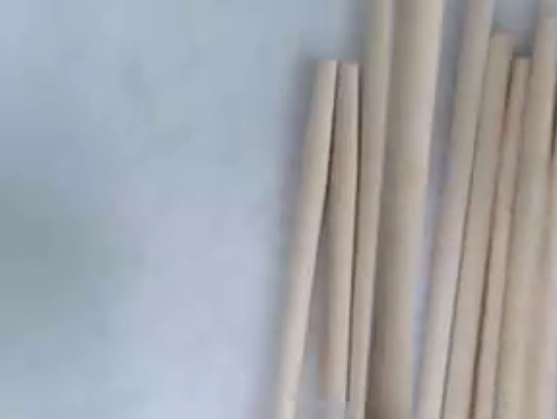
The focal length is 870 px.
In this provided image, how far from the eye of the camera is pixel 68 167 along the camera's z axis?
7.19 inches

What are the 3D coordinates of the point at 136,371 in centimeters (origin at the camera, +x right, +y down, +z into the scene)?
(-2.9, 3.3, 18.3)

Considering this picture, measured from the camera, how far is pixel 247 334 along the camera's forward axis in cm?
18.4

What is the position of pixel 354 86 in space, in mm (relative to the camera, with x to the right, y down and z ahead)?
(16, -25, 185)

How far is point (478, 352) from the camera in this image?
0.189 m

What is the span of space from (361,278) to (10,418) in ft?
0.247

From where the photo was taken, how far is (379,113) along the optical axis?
0.606 ft

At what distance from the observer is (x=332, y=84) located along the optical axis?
0.185 metres

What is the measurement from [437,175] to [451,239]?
1.4 cm

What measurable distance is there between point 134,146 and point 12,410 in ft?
0.190

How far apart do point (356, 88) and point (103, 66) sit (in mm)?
50

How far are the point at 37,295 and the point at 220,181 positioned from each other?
0.042m

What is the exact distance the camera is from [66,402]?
0.597ft

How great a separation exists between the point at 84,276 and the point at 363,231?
0.057 m

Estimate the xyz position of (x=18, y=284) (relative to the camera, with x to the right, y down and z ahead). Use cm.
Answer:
(-5.0, 1.5, 18.2)

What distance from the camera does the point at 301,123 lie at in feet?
0.607

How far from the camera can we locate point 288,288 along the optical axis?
184mm

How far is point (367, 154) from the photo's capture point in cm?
18.5
